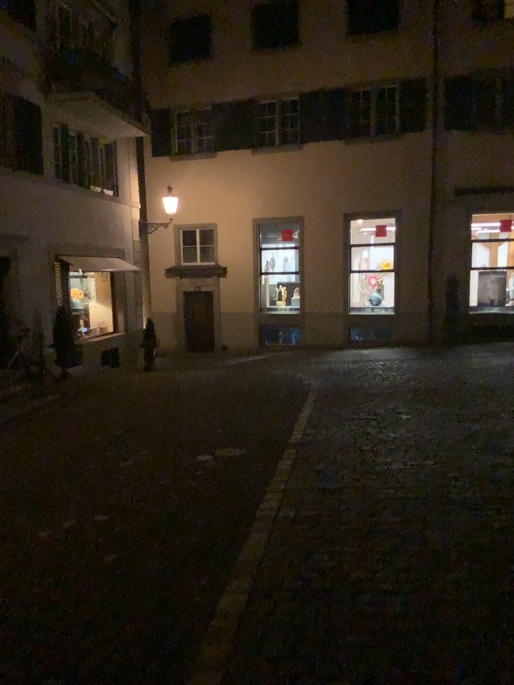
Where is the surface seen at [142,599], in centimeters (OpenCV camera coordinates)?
(-60, 139, 299)

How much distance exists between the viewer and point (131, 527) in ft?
12.9

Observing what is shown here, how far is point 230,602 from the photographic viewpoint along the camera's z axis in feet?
9.67

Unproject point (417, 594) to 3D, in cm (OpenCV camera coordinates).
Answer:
(84, 134, 294)

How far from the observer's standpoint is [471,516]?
3936 mm

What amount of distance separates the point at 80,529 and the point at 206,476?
53.0 inches

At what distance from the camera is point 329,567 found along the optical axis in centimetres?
329

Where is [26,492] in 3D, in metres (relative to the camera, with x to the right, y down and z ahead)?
(-1.81, 1.25, 4.50)

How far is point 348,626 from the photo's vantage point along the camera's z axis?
106 inches

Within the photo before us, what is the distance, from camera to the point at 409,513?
13.2 feet

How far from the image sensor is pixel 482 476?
4.73m

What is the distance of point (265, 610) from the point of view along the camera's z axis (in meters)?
2.86

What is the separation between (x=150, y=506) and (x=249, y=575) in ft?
4.33

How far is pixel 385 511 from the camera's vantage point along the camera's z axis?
4098 millimetres
